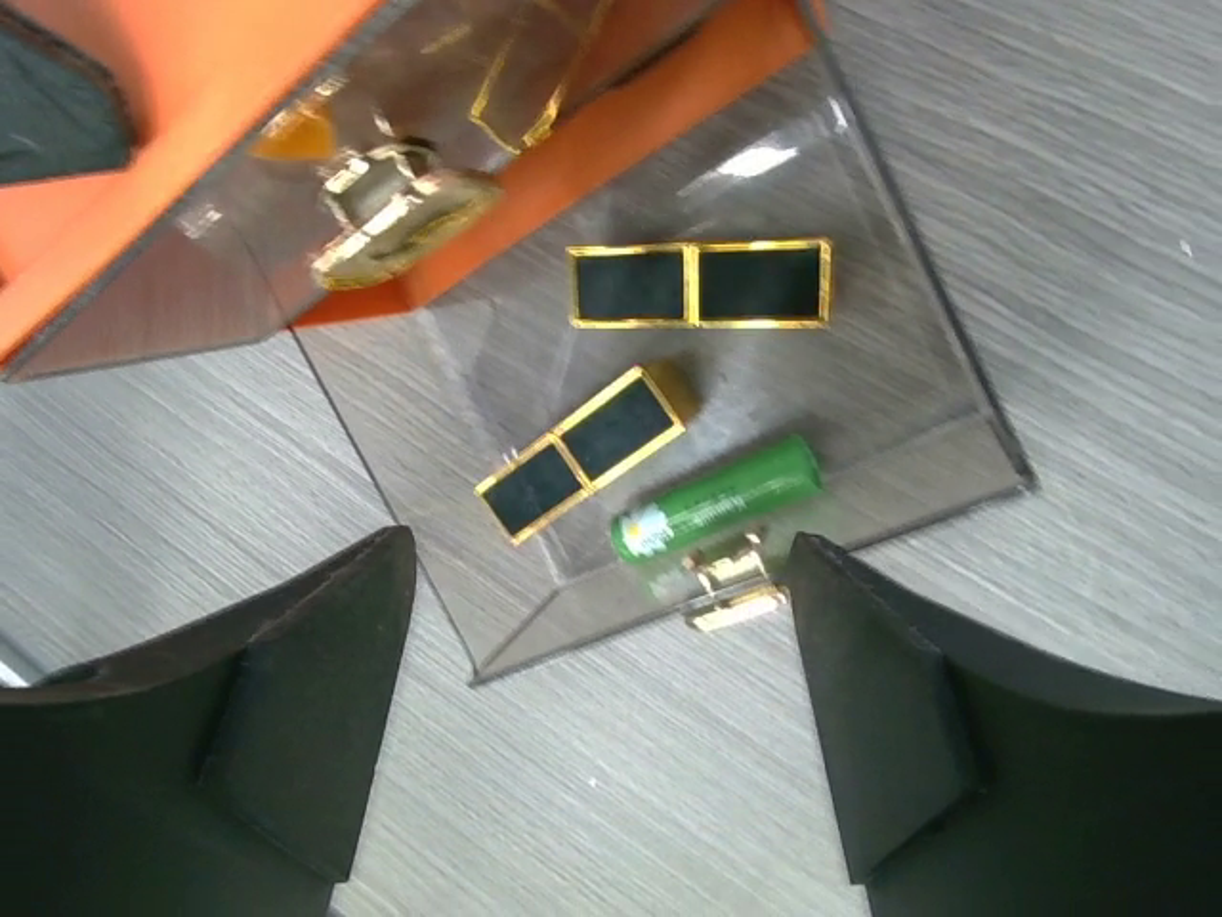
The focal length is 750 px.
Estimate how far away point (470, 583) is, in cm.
30.0
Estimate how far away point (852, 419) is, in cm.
23.1
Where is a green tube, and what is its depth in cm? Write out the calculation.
Location: (778, 476)
Edges: (616, 550), (814, 459)
Size in pixels = √((814 − 616)² + (550 − 459)²) = 218 px
Real size ≈ 6.9 cm
Depth = focal length × real size / size in pixels = 750 × 6.9 / 218 = 23.7 cm
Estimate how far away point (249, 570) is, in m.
0.34
